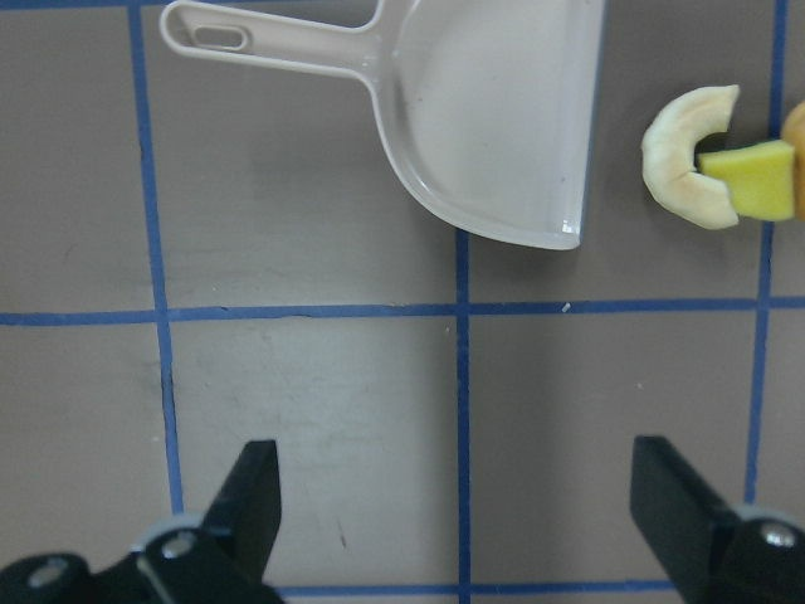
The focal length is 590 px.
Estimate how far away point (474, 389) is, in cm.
47.3
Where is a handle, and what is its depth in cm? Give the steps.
Pixel: (199, 30)
Opposite edges: (165, 40), (379, 40)
Size in the image = 379 - 165 = 214 px
Actual size ≈ 14.4 cm
Depth = focal length × actual size / size in the image = 590 × 14.4 / 214 = 39.7 cm
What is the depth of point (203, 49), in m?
0.345
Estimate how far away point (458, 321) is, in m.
0.464
